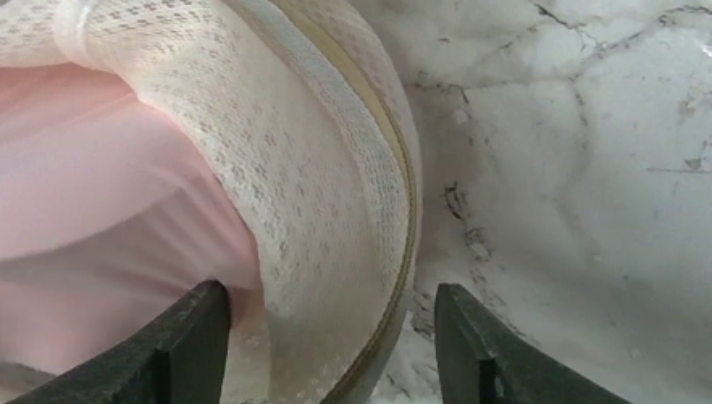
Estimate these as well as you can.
(1) Estimate the distance between the camera and point x=5, y=238. (Unit: inches) Number only.
Solution: 5
(2) please estimate depth for point x=73, y=220
(Unit: inches) Number only.
Solution: 6
(3) How far is point x=163, y=76 from where the picture was taken? (Unit: inches) Number only.
Solution: 6
(4) Which has the larger distance to the camera, point x=454, y=396 or point x=502, y=215?
Solution: point x=502, y=215
(5) Distance of point x=37, y=239 from camera < 8 inches? Return a boolean.
Solution: true
